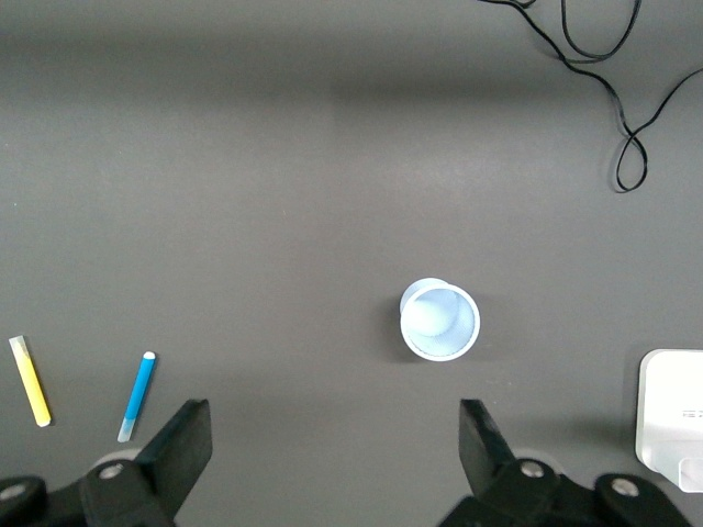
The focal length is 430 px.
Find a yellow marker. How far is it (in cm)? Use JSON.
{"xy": [42, 417], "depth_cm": 59.5}
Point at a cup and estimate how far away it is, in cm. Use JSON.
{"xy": [441, 318], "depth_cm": 57.3}
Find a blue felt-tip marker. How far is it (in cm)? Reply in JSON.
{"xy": [149, 357], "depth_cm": 58.8}
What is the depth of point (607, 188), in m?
0.569
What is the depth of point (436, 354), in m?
0.508
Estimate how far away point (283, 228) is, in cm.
58.1
